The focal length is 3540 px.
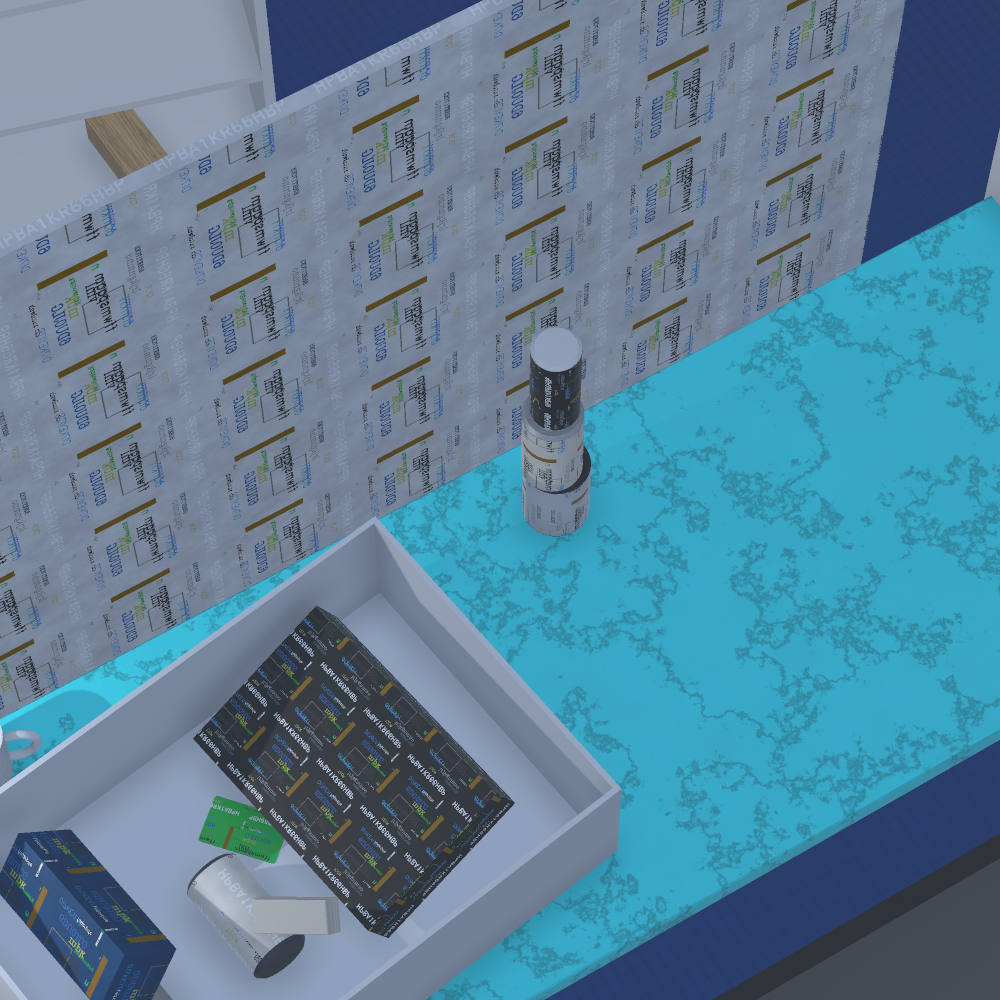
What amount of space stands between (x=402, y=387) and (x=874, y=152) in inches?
26.54

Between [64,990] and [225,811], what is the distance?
0.25 m

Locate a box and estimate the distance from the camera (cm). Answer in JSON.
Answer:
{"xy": [353, 772], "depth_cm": 364.7}

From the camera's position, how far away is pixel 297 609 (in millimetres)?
3735

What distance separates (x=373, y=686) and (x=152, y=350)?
1.489 feet

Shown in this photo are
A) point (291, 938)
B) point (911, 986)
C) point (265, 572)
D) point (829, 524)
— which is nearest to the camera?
point (911, 986)

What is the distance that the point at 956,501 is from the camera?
3906 millimetres

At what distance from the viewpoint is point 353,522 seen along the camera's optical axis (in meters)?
4.42

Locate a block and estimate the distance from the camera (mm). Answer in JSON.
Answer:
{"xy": [296, 915], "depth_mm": 3555}

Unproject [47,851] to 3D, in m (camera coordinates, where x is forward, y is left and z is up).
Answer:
(3.588, 0.459, -0.357)

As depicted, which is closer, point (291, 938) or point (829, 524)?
point (291, 938)

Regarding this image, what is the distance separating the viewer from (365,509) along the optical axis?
4411 millimetres

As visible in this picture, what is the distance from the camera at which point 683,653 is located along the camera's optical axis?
3.82 m

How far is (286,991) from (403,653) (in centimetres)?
40.0

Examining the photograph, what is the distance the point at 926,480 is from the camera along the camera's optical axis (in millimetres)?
3918

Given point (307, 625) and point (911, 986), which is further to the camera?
point (307, 625)

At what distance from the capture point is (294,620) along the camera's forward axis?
3751 millimetres

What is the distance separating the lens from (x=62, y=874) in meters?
3.56

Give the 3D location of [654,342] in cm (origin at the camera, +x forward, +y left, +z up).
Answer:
(447.4, -19.5, 19.9)
